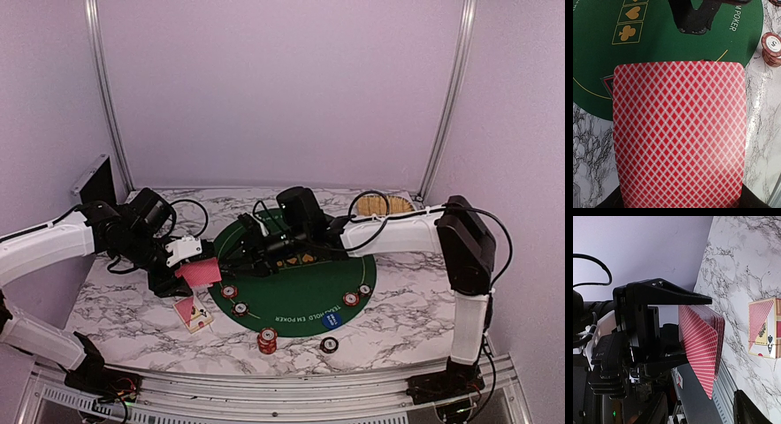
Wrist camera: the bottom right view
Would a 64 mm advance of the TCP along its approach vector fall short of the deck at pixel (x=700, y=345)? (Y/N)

N

